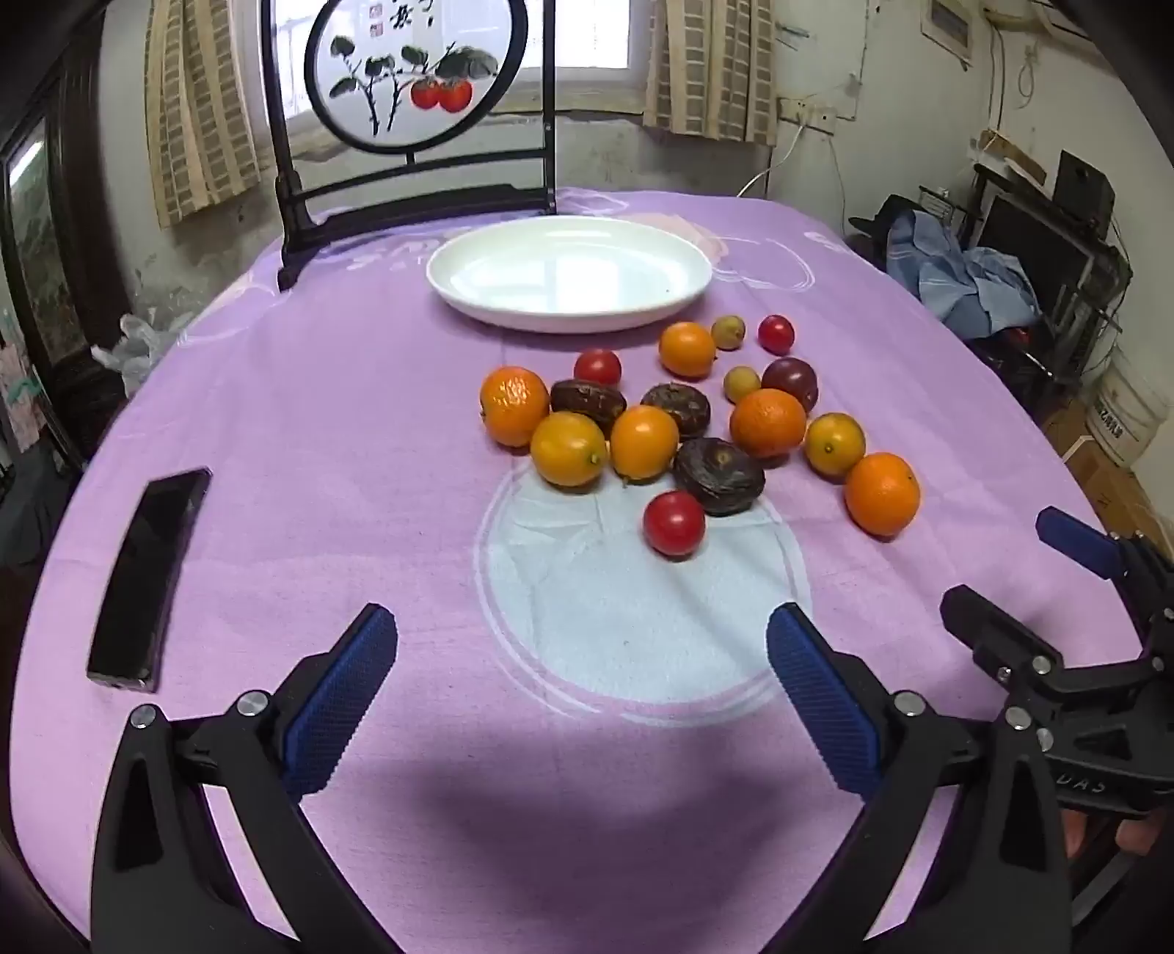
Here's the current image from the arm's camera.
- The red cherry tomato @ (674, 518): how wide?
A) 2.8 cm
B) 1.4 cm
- A
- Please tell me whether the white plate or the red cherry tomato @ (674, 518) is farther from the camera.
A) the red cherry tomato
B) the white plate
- B
